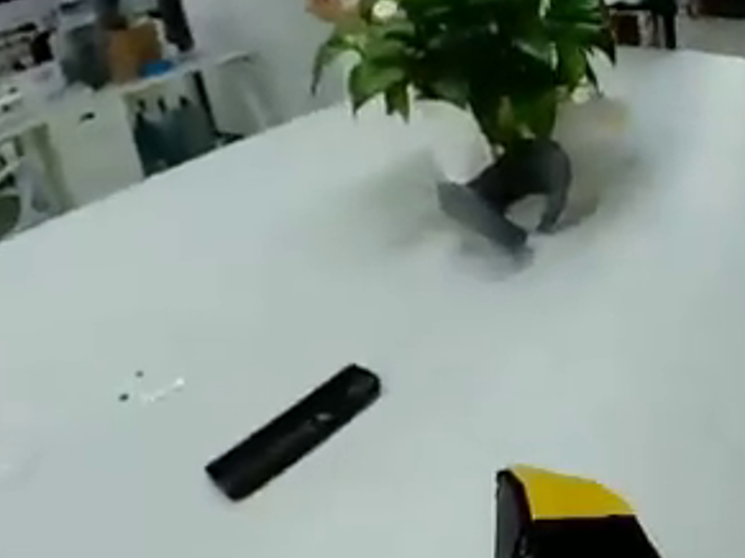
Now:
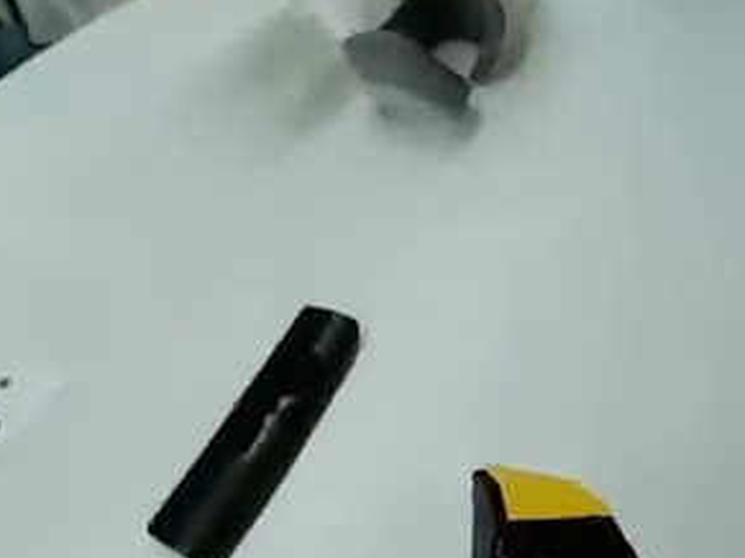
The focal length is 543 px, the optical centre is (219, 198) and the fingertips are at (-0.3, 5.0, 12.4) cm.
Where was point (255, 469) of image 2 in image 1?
[290, 448]
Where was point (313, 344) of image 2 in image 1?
[349, 387]
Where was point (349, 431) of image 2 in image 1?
[355, 443]
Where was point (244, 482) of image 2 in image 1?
[282, 453]
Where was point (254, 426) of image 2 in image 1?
[297, 423]
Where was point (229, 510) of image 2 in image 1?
[267, 467]
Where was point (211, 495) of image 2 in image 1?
[260, 455]
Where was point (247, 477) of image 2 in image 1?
[284, 451]
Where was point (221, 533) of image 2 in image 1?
[256, 479]
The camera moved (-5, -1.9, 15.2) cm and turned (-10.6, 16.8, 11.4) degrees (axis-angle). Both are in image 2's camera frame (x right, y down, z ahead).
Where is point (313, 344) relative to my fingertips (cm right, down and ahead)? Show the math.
Same point in image 1: (349, 387)
Lens distortion: too large to triangulate
Depth by eye ≈ 27.8 cm
Right of the camera ≈ 5.0 cm
Down from the camera ≈ 7.8 cm
Offset = (right, down, depth) - fingertips = (5.0, 7.8, 27.8) - (-0.3, 5.0, 12.4) = (5.3, 2.8, 15.4) cm
If I closed now, would that point be between the fingertips? no
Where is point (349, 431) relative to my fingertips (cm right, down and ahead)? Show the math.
Same point in image 1: (355, 443)
Lens distortion: too large to triangulate
Depth by eye ≈ 24.3 cm
Right of the camera ≈ 6.3 cm
Down from the camera ≈ 11.4 cm
Offset = (right, down, depth) - fingertips = (6.3, 11.4, 24.3) - (-0.3, 5.0, 12.4) = (6.6, 6.4, 11.9) cm
If I closed now, would that point be between the fingertips? no
